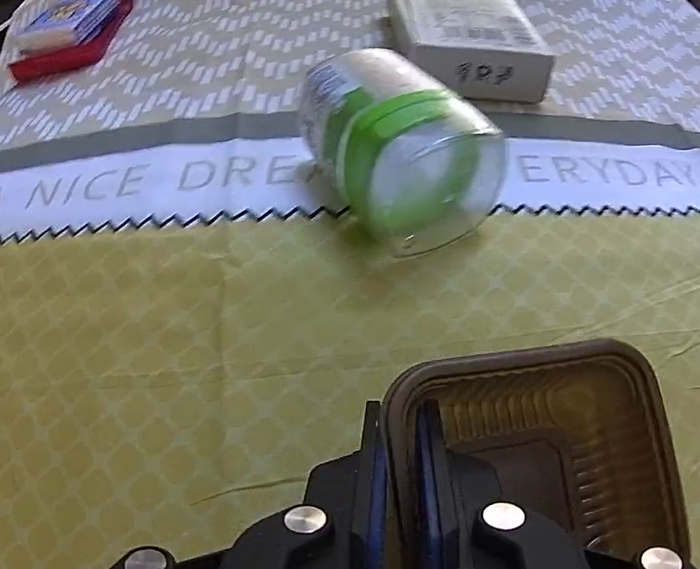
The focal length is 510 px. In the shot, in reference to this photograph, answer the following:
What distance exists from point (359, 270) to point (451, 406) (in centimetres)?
6.6

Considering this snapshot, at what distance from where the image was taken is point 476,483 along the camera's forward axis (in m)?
0.09

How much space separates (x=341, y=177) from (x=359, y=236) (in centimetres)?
2.4

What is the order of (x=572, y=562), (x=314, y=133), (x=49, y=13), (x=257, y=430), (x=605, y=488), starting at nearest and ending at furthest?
(x=572, y=562) → (x=605, y=488) → (x=257, y=430) → (x=314, y=133) → (x=49, y=13)

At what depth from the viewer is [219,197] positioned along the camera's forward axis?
19.9 cm

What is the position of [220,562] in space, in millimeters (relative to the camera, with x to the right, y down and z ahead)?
(-20, 41, 67)

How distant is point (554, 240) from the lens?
185 mm

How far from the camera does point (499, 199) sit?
0.653ft

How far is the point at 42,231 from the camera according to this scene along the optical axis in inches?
7.42

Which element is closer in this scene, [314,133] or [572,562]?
[572,562]

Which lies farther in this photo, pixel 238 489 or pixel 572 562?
pixel 238 489

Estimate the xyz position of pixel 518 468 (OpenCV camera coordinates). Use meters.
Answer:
(0.044, 0.048, 0.122)

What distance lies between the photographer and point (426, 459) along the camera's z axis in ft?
0.31

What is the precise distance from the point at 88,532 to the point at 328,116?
0.15 meters

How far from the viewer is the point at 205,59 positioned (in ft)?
0.90

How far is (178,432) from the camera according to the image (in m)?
0.14

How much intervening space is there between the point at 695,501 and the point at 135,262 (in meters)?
0.21
